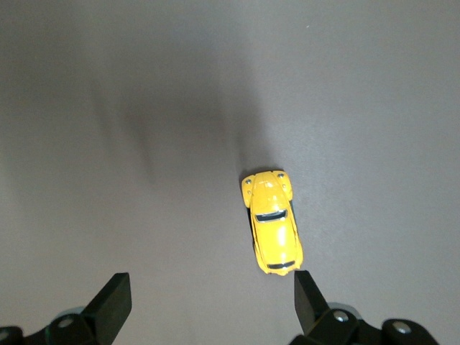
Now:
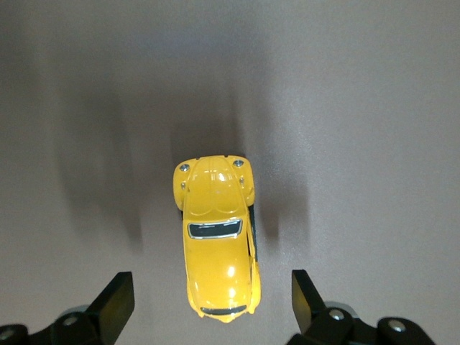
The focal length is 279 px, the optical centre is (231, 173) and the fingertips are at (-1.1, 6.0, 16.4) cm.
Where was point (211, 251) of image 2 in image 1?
[270, 229]
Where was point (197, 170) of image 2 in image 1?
[256, 182]
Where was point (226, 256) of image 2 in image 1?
[278, 232]
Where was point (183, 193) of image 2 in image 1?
[249, 197]
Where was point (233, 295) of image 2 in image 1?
[284, 257]
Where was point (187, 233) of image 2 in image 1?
[255, 220]
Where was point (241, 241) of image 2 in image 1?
[287, 223]
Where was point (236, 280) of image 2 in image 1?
[286, 247]
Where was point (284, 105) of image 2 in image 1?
[304, 135]
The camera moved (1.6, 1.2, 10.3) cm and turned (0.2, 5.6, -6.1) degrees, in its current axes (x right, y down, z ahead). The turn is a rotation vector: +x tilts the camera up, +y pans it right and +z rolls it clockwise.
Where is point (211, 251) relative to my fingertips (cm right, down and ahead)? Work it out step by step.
Same point in image 1: (270, 229)
Lens distortion: small
With the camera's turn undone = (270, 229) rotated by (-0.2, -5.6, 6.1) degrees = (236, 232)
Disparity in x = 236 − 211 = 25 px
Pixels from centre = 236 − 231 = 5 px
Depth = (focal length × move right − pixels from centre × move ahead) ÷ disparity = (279 × 1.6 − 5 × 10.3) ÷ 25 = (446.4 − 51.5) ÷ 25 = 394.9 ÷ 25 = 15.8 cm
Right of the camera = (x − centre x) × depth ÷ focal length = (211 − 231) × 15.8 ÷ 279 = -1.1 cm
Down from the camera = (y − centre y) × depth ÷ focal length = (251 − 173) × 15.8 ÷ 279 = 4.4 cm
From the fingertips = (right, down, depth) − fingertips = (-1.1, 4.4, 15.8) − (-1.1, 6.0, 16.4) = (0.0, -1.6, -0.6) cm
Would closing now pinch that exact spot? maybe
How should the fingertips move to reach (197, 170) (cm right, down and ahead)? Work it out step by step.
Same point in image 1: (256, 182)
Lens distortion: small
With the camera's turn undone = (256, 182) rotated by (-0.2, -5.6, 6.1) degrees = (228, 184)
Disparity in x = 228 − 197 = 31 px
Pixels from centre = 228 − 231 = -3 px
Depth = (focal length × move right − pixels from centre × move ahead) ÷ disparity = (279 × 1.6 − (-3) × 10.3) ÷ 31 = (446.4 − (-30.9)) ÷ 31 = 477.3 ÷ 31 = 15.4 cm
Right of the camera = (x − centre x) × depth ÷ focal length = (197 − 231) × 15.4 ÷ 279 = -1.9 cm
Down from the camera = (y − centre y) × depth ÷ focal length = (170 − 173) × 15.4 ÷ 279 = -0.2 cm
From the fingertips = (right, down, depth) − fingertips = (-1.9, -0.2, 15.4) − (-1.1, 6.0, 16.4) = (-0.8, -6.2, -1.0) cm
Would closing now pinch that exact spot? no
